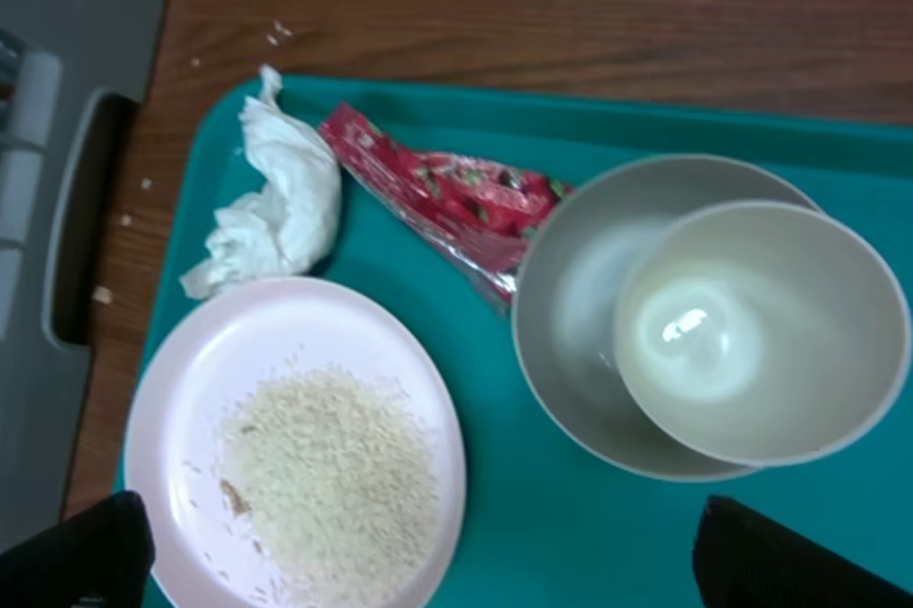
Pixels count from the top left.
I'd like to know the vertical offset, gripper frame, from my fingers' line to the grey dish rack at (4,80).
Up 6.0 centimetres
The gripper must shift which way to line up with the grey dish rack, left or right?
Left
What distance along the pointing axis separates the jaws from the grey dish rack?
23.6 centimetres
